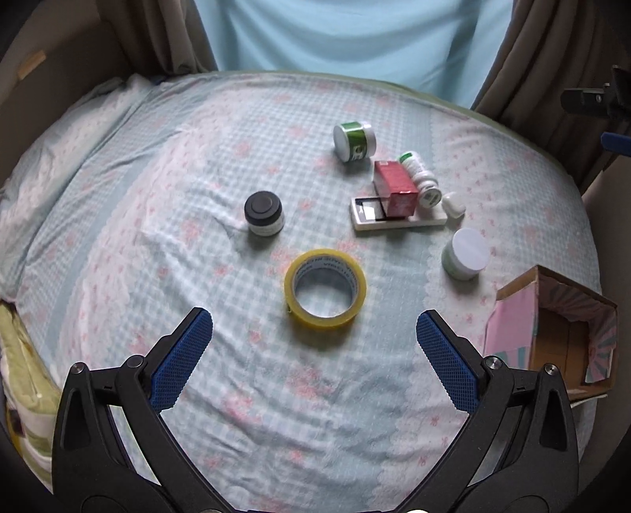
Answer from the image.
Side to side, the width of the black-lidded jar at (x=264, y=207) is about 51 mm.
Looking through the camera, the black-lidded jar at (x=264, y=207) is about 324 mm away.
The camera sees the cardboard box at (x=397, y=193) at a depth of 309 mm.
